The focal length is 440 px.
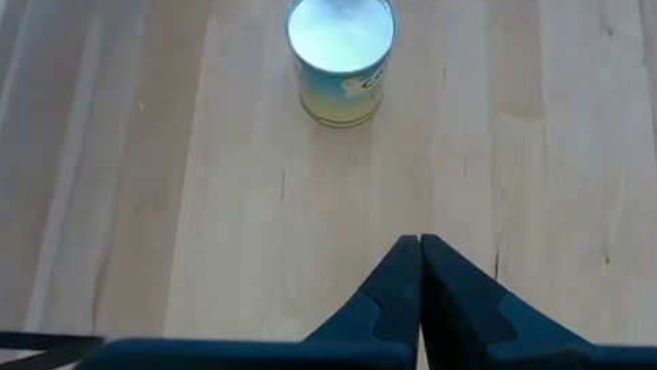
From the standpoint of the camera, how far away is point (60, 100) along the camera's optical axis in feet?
1.20

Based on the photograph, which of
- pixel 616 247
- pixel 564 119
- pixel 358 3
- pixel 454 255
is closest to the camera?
pixel 454 255

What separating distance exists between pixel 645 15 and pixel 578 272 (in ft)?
0.80

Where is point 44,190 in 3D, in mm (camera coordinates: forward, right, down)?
(350, -210, 4)

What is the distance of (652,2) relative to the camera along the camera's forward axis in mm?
367

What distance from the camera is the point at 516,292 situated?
1.051 ft

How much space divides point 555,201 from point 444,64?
5.63 inches

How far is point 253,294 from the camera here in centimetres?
32.8

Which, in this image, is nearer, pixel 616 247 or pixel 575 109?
pixel 616 247

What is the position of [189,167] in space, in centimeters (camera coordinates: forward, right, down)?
(35.0, -10.5, -1.4)

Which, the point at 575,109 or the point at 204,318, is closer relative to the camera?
the point at 204,318

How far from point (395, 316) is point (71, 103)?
1.229ft

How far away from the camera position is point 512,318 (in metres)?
0.06

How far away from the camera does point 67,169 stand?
0.35 m

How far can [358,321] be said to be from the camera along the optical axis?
0.209ft

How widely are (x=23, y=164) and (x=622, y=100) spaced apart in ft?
1.57

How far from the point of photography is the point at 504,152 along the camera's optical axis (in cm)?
34.3

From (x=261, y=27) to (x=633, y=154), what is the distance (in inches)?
12.82

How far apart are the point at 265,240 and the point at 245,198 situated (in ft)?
0.12

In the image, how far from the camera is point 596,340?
31.0cm

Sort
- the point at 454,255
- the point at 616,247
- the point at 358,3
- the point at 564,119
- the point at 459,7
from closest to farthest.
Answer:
the point at 454,255 < the point at 358,3 < the point at 616,247 < the point at 564,119 < the point at 459,7

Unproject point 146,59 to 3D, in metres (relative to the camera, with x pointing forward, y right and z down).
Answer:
(0.370, -0.145, -0.102)
